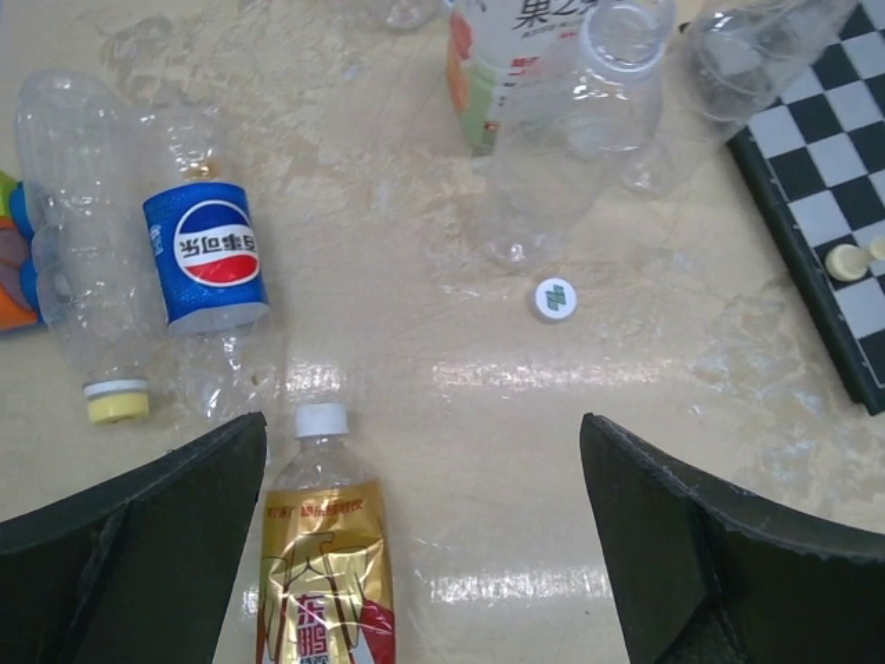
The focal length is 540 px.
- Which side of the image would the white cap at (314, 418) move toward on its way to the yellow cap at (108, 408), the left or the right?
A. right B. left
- B.
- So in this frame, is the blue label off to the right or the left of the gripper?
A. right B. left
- B.
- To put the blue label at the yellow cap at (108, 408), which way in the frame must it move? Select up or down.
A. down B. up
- A.
